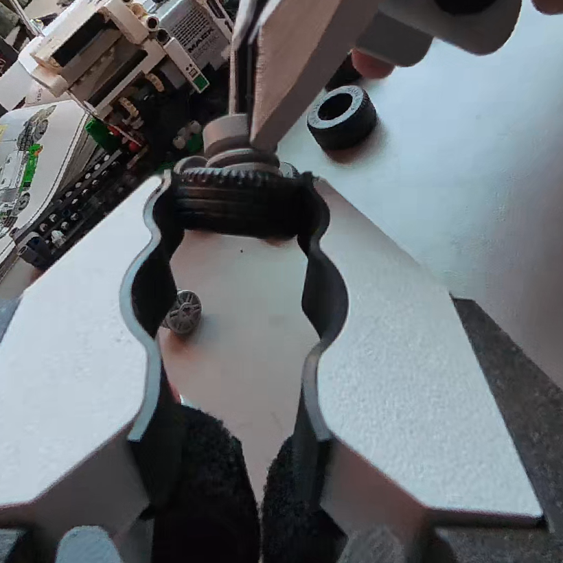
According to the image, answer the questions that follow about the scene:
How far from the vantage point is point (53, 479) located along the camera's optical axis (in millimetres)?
65

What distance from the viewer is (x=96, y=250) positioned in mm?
103

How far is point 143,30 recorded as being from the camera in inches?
10.55

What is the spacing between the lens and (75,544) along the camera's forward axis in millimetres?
59

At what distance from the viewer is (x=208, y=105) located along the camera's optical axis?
0.305 meters

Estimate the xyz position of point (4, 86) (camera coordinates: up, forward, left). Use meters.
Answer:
(0.243, 0.641, 0.346)

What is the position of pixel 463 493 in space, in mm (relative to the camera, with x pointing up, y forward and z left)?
(-24, 69, -21)

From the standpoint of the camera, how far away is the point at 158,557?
0.278 ft

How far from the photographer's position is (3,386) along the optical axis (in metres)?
0.076

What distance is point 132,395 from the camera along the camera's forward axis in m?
0.076

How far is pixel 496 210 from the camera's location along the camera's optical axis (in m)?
0.193
